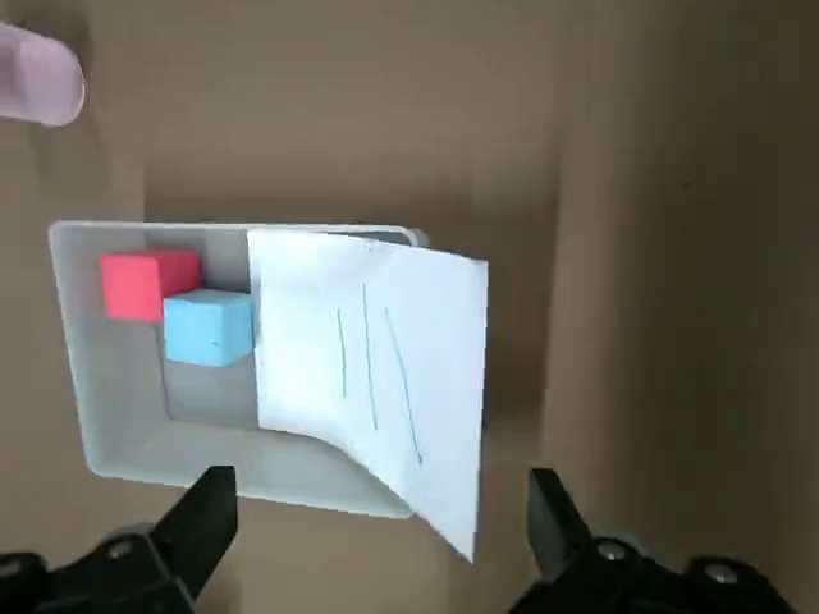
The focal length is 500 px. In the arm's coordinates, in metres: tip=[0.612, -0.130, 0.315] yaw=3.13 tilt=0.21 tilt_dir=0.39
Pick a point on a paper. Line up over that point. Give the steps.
Paper: at (371, 326)
Where the gripper would land: (453, 338)
Gap right in the picture: about -0.086 m
Gap up in the picture: about -0.020 m (measured parallel to the ground, though from here the point appears above the landing spot)
Picture right, in the arm's axes = (cos(yaw), sin(yaw)) = (cos(3.13), sin(3.13)) = (-1.000, 0.012)
Picture up, in the arm's axes = (-sin(yaw), cos(yaw)) = (-0.012, -1.000)
Move = gap right * picture right + gap up * picture up = -0.086 * (-1.000, 0.012) + (-0.020) * (-0.012, -1.000) = (0.086, 0.019) m
Goal = tip + move = (0.612, -0.130) + (0.086, 0.019) = (0.698, -0.111) m
Distance to move = sqrt(0.086^2 + 0.019^2) = 0.088 m
Lined up before moving (within 0.02 m)? 0.088 >= 0.02, so no
